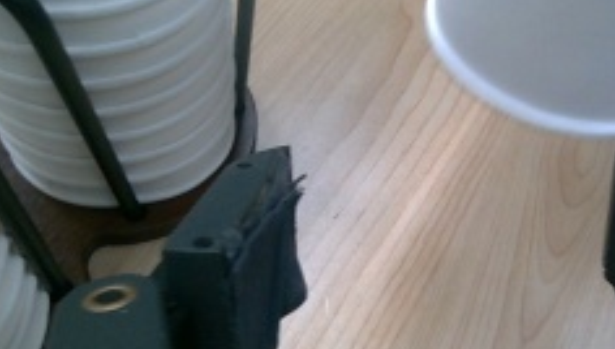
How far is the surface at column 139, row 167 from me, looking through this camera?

21 cm

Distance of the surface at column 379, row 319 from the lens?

22 cm

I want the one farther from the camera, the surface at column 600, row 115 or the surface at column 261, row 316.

the surface at column 600, row 115

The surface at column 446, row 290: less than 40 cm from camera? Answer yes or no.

yes

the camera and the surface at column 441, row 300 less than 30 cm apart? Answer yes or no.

yes

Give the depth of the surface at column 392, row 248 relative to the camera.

24 cm

